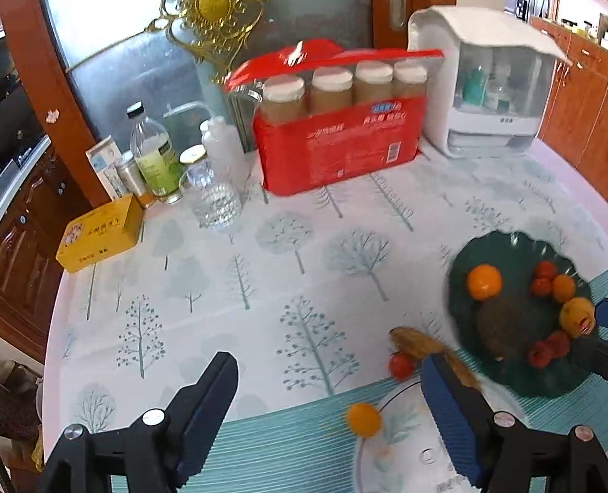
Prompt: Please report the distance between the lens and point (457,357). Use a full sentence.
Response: The distance between the lens and point (457,357) is 265 mm.

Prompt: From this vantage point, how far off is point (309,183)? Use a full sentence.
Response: Point (309,183) has a depth from the camera of 482 mm.

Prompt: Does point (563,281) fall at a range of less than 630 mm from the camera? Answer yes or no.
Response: yes

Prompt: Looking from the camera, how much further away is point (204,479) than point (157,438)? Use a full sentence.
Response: Depth-wise, point (204,479) exceeds point (157,438) by 174 mm.

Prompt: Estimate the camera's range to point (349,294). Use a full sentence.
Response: The depth of point (349,294) is 364 mm.

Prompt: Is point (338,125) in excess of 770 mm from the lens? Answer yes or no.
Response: no

